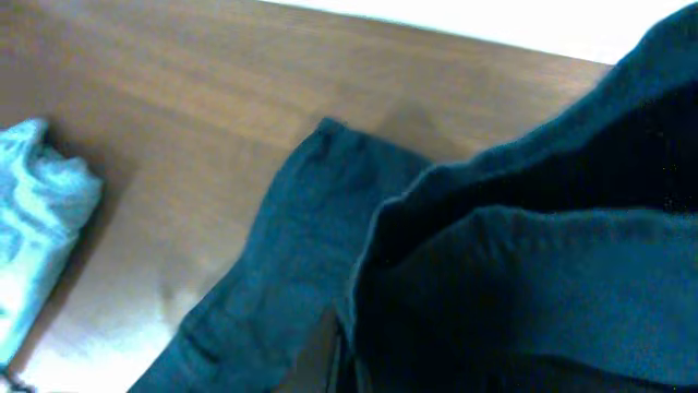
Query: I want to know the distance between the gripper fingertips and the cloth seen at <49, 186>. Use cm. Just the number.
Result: 39.9
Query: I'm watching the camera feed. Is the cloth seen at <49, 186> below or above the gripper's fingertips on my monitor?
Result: above
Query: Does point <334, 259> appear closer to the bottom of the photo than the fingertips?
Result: no
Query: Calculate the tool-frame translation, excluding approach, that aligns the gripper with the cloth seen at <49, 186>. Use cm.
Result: left: 30.2, down: 6.8
